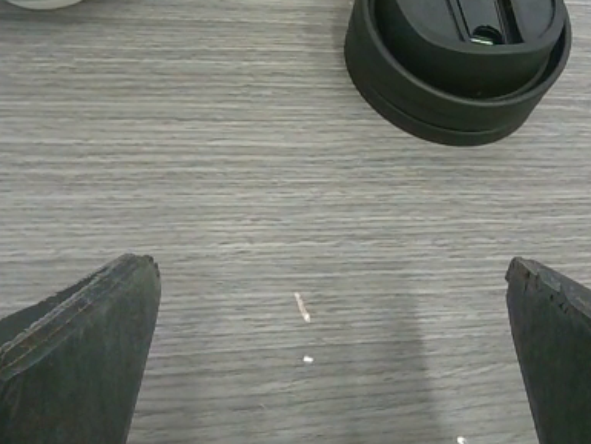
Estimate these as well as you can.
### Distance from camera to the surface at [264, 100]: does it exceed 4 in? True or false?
True.

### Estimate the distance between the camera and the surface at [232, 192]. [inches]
8.7 in.

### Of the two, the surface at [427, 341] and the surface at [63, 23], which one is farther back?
The surface at [63, 23].

